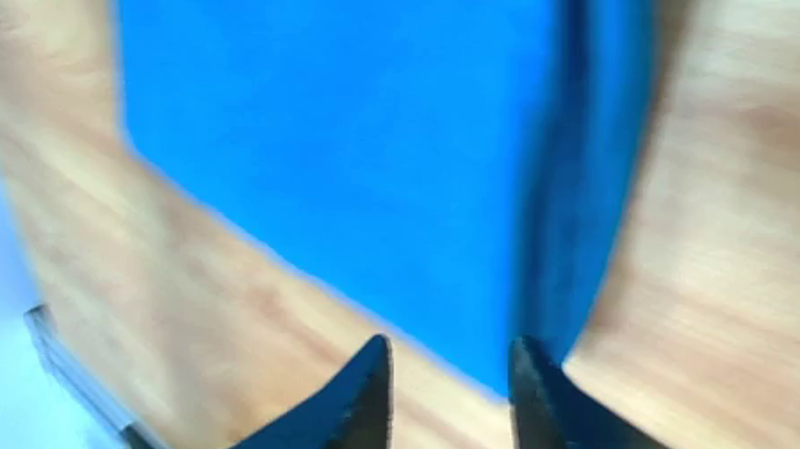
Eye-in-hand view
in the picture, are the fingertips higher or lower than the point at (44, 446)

higher

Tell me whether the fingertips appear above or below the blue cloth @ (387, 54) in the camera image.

below

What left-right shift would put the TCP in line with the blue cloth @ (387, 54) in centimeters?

left by 1.9

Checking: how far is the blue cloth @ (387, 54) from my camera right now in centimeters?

19.5

